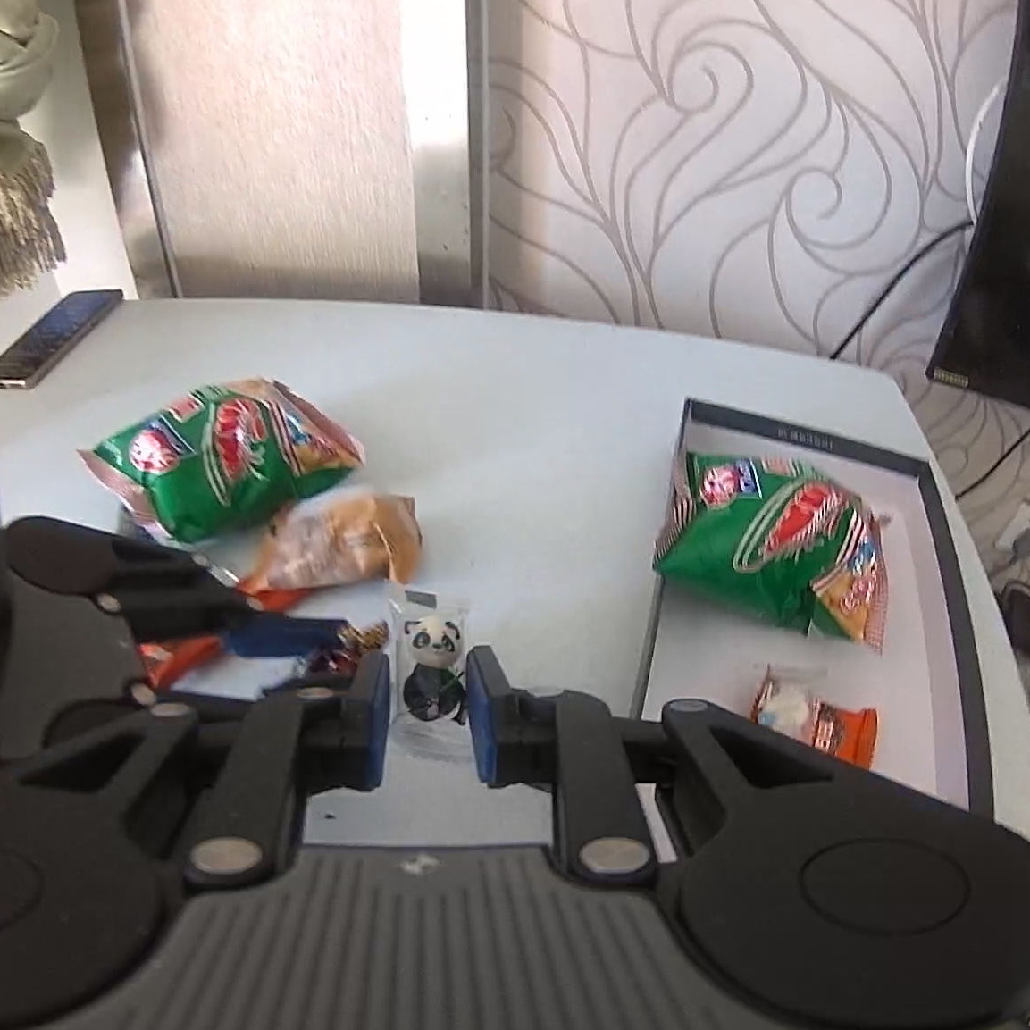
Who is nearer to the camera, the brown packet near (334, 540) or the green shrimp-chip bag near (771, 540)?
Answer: the green shrimp-chip bag
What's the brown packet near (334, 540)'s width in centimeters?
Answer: 4.2 cm
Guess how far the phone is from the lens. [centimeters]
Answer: 51.4 cm
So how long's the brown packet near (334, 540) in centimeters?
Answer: 7.8 cm
